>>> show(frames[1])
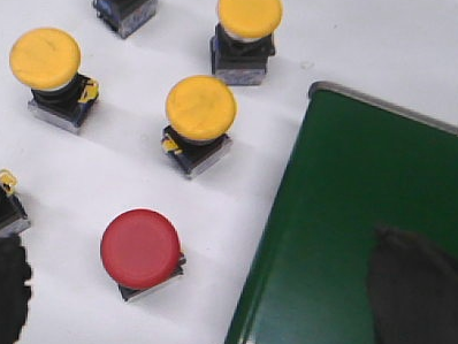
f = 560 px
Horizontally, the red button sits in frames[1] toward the left.
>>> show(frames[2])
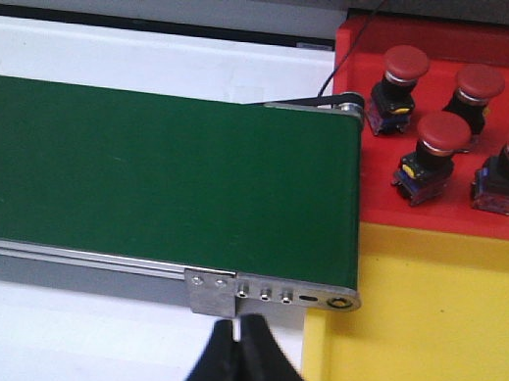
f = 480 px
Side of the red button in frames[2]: right.
